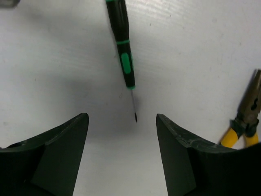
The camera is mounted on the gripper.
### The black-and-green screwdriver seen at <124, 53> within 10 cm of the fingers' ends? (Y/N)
Y

